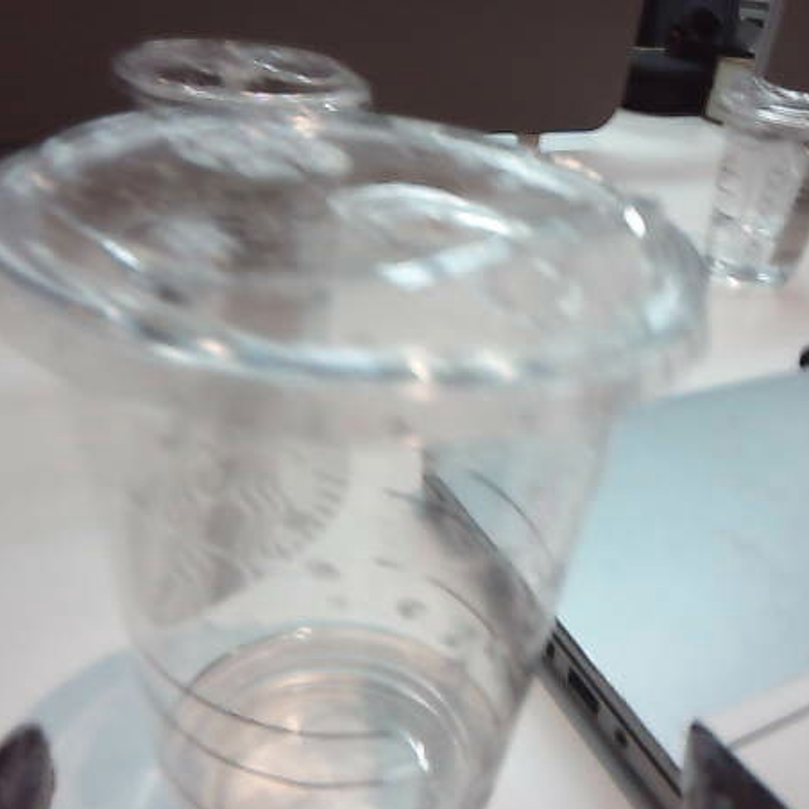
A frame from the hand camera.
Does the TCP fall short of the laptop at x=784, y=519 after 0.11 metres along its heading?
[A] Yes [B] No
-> A
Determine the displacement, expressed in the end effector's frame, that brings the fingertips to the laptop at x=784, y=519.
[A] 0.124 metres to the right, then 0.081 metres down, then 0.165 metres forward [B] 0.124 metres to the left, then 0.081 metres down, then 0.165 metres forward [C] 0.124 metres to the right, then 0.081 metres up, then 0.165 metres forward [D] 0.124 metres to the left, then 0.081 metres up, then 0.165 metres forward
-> A
